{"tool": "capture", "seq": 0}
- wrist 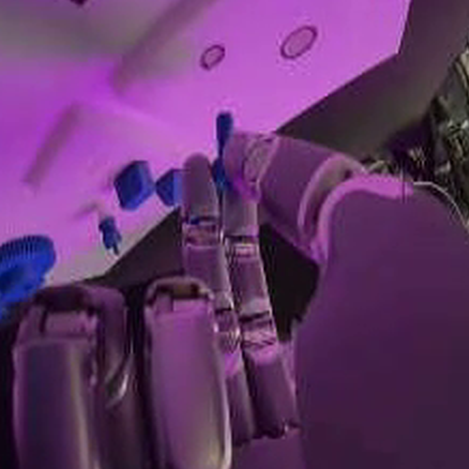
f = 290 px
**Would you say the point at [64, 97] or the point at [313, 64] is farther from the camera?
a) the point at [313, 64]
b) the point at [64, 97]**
a)

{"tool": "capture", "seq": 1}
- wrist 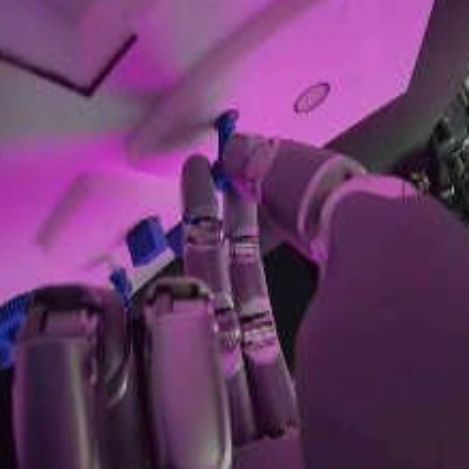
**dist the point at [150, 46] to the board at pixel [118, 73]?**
0.5 inches.

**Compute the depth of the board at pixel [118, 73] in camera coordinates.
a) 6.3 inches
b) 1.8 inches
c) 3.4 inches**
c)

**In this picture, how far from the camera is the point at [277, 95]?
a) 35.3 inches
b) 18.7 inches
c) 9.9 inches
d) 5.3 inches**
d)

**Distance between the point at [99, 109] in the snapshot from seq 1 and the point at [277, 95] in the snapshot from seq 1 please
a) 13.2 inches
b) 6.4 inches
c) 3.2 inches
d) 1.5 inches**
c)

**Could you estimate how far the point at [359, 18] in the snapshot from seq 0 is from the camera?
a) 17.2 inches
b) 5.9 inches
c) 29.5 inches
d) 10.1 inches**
b)

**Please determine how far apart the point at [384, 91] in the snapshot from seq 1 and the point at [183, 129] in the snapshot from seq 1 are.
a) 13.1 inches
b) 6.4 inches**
b)

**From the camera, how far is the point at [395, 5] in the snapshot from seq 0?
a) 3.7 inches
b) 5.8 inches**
b)

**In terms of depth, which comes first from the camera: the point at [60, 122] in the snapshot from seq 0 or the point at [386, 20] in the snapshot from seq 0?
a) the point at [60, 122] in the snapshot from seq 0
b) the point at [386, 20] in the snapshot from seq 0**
a)

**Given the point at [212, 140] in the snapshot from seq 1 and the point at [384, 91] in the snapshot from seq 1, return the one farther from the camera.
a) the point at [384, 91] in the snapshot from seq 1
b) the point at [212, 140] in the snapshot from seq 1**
a)

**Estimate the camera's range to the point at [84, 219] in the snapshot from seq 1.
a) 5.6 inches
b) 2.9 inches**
a)

